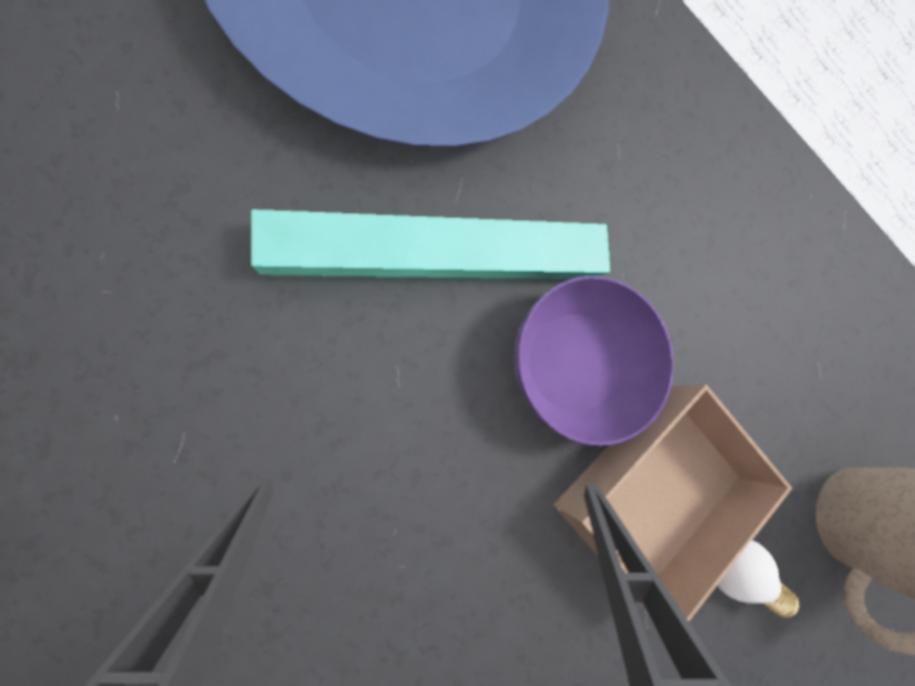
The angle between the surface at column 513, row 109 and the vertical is 65 deg.
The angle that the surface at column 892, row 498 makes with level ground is 85 deg.
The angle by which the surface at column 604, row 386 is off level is 1 deg.
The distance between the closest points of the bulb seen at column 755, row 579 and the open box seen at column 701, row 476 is 0.006 m.
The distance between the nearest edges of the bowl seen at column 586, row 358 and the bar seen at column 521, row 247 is 0.008 m.
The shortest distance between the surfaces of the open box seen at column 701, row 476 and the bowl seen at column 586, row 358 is 0.006 m.
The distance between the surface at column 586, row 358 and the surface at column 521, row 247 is 0.082 m.
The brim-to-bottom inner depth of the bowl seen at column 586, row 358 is 0.029 m.
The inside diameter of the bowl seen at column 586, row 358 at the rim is 0.093 m.
